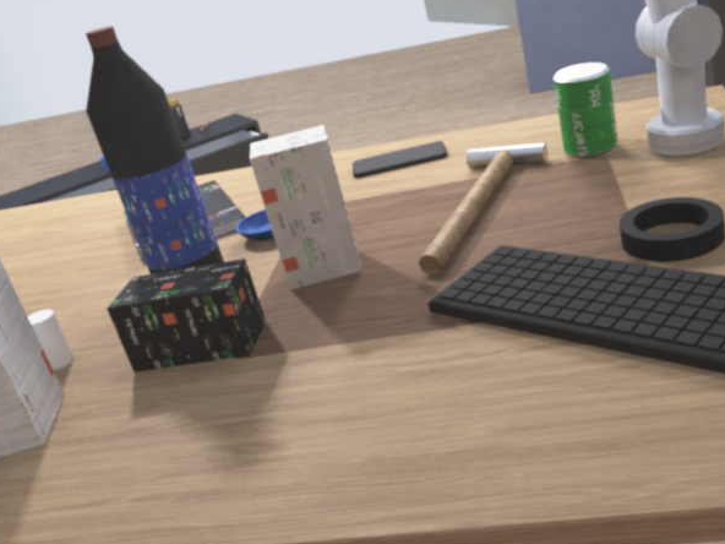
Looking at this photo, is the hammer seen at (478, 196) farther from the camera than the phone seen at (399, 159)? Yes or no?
No.
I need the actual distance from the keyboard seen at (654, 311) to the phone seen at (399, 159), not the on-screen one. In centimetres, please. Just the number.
63.5
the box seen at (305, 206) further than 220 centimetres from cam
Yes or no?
No.
